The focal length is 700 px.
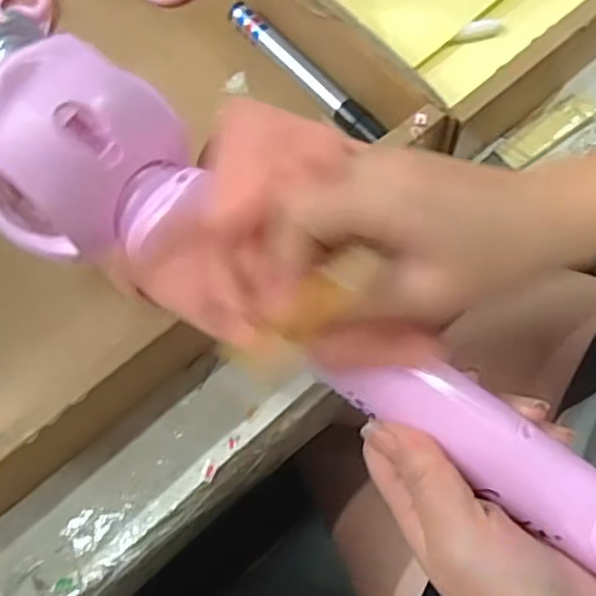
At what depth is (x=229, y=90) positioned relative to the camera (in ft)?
1.385

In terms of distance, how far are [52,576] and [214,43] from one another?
31.0 centimetres

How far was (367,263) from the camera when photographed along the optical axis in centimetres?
24.9

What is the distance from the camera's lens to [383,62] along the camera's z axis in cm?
36.2

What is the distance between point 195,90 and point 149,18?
62 millimetres

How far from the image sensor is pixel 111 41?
1.444 ft

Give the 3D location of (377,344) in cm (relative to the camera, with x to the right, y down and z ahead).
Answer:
(3.1, 1.8, 26.7)

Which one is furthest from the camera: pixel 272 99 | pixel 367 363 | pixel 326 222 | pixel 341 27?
pixel 272 99

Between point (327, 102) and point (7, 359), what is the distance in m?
0.221

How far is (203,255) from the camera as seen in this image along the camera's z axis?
0.266 meters

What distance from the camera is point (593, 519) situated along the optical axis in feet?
0.875

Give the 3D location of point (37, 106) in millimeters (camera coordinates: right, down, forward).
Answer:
(-95, -70, 265)

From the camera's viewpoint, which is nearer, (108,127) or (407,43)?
(108,127)

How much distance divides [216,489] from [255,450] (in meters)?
0.027

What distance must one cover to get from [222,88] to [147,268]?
7.44 inches

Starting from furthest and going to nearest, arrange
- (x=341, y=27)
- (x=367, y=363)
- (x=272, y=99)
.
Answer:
1. (x=272, y=99)
2. (x=341, y=27)
3. (x=367, y=363)

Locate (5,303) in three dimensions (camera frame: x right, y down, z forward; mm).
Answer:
(-150, 3, 368)

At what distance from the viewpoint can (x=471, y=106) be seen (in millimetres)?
351

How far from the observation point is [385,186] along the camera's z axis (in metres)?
0.244

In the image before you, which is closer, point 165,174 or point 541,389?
point 165,174

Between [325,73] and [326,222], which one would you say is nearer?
[326,222]

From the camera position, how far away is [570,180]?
0.272 m

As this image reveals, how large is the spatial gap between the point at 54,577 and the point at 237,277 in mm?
181
